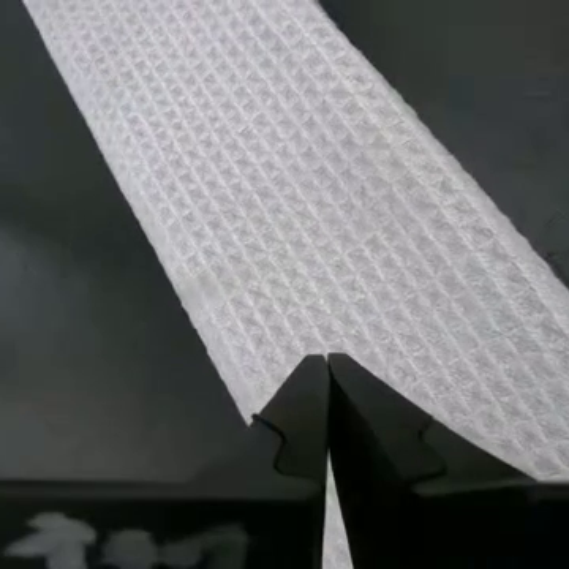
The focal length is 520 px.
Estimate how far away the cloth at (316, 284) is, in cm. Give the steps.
Physical span ≈ 9.9 cm
Edges: (218, 368), (457, 166)
Span in pixels = √((457 − 218)² + (368 − 166)²) = 313 px
Distance = focal length × physical span ÷ span in pixels = 520 × 9.9 ÷ 313 = 16.4 cm
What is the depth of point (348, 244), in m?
0.159
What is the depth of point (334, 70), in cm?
16.7
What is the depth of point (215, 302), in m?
0.178
